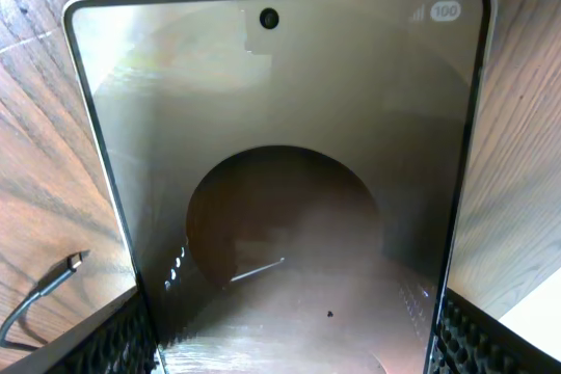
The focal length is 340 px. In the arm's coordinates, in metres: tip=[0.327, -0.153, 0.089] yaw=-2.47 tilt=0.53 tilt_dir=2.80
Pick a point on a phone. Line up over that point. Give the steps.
Phone: at (282, 108)
Going straight down, the gripper lands at: (296, 306)
Gap right in the image: about 0.003 m
Gap up in the image: about 0.052 m
Image right, in the arm's axes = (cos(yaw), sin(yaw)) = (cos(-2.47), sin(-2.47)) = (-0.783, -0.622)
Image up, in the arm's axes = (-sin(yaw), cos(yaw)) = (0.622, -0.783)
Move = gap right * image right + gap up * image up = 0.003 * (-0.783, -0.622) + 0.052 * (0.622, -0.783) = (0.030, -0.043) m
New position = tip + move = (0.327, -0.153) + (0.030, -0.043) = (0.357, -0.196) m
Distance to move = sqrt(0.030^2 + (-0.043)^2) = 0.052 m
Lined up before the move (within 0.02 m)? 0.052 >= 0.02, so no
